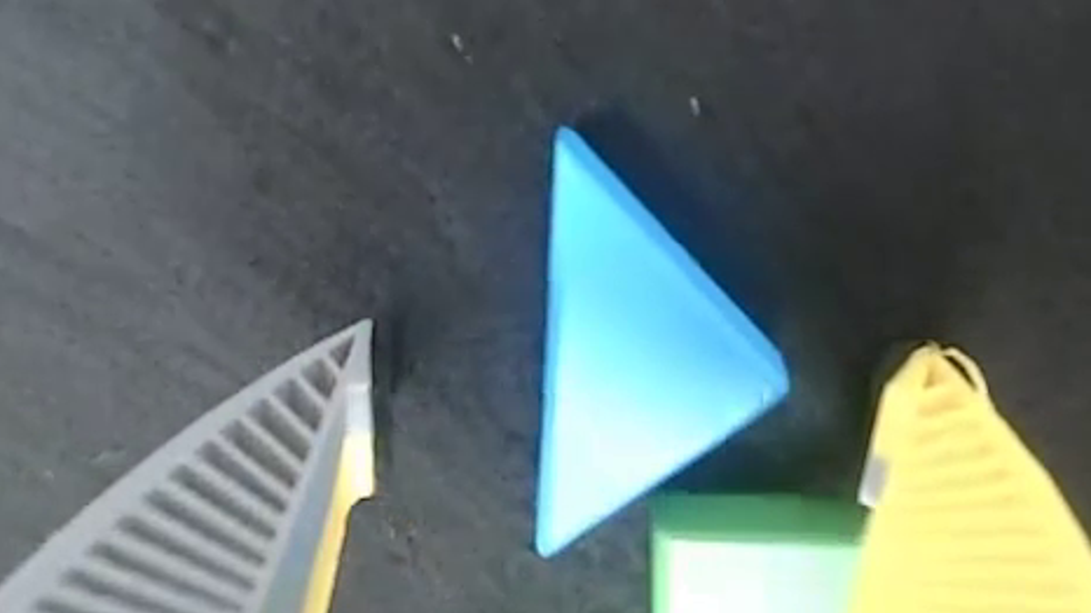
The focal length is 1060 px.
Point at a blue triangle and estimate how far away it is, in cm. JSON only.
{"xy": [633, 345], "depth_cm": 10.1}
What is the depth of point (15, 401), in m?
0.116
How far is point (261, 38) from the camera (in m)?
0.097
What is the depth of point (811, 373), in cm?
10.2
